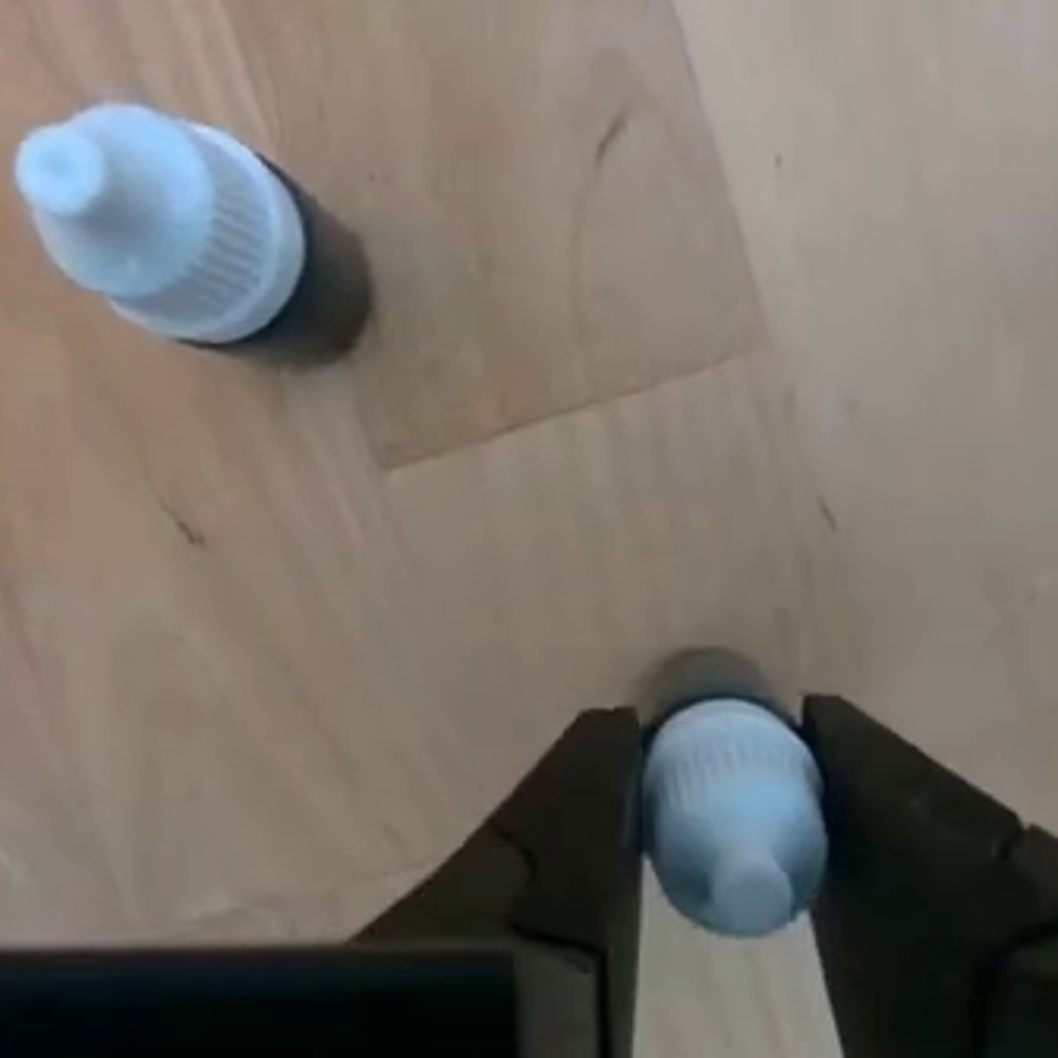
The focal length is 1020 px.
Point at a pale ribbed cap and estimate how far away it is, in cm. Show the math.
Position in the image: (168, 225)
Endpoints: (39, 129), (284, 301)
Size in pixels = sqrt((284 - 39)^2 + (301 - 129)^2) = 299 px
Actual size: about 2.3 cm
Depth = focal length * actual size / size in pixels = 1020 * 2.3 / 299 = 7.8 cm
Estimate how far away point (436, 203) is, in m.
0.111
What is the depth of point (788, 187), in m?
0.111
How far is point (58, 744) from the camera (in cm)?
11.6
